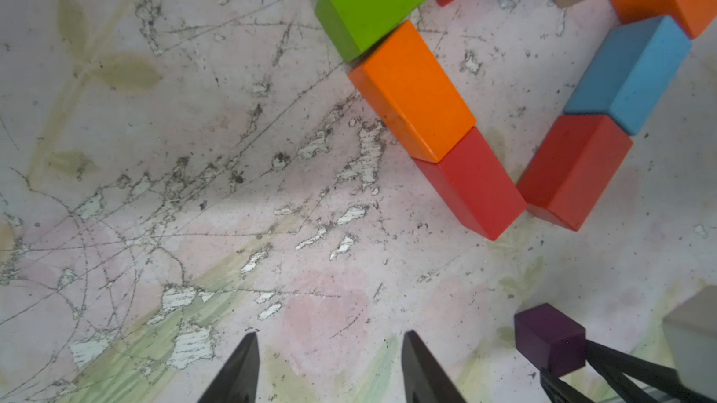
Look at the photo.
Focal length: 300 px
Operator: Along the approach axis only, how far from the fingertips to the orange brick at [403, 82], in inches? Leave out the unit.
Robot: 3.2
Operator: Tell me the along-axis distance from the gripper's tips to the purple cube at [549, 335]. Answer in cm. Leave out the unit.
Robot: 7.0
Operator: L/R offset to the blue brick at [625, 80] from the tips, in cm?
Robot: right 16.6
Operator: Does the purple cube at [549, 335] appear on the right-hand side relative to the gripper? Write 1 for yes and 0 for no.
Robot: 1
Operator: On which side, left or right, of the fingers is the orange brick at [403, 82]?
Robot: right
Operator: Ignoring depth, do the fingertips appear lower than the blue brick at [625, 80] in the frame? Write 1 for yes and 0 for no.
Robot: 1
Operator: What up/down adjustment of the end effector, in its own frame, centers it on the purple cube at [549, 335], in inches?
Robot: down 3.3
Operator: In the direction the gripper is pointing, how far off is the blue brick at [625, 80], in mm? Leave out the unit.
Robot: 111
